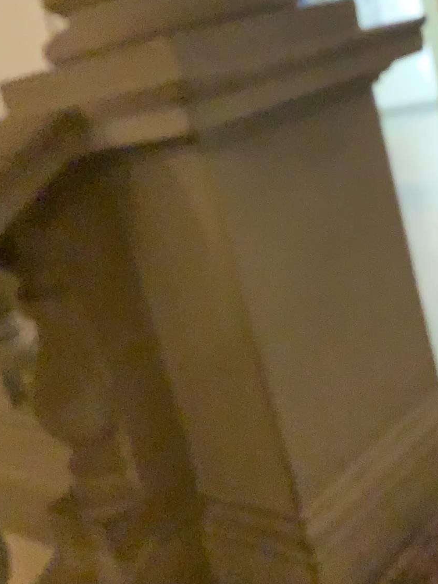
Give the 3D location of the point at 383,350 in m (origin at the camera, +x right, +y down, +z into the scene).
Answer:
(0.31, 0.11, 1.59)

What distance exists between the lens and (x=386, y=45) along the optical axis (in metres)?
1.41

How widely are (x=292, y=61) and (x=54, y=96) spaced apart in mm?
371

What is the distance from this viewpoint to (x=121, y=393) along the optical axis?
147 centimetres

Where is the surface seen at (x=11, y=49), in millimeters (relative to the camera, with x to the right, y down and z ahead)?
(-1029, -1203, 4219)

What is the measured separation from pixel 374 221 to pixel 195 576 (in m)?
0.72

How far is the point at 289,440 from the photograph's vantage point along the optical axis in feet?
4.59

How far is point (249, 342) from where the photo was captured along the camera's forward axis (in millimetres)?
1359

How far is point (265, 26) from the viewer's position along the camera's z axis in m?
1.34

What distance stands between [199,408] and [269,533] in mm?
238

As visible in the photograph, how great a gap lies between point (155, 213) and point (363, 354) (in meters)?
0.46

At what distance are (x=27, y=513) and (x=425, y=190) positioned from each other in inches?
111

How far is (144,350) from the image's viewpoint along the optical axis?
150 cm

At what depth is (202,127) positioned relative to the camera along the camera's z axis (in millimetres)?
1190

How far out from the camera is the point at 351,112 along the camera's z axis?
1.49m

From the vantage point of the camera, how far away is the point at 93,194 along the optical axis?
1405mm

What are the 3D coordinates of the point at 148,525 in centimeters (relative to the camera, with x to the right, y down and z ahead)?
(-12, 40, 151)
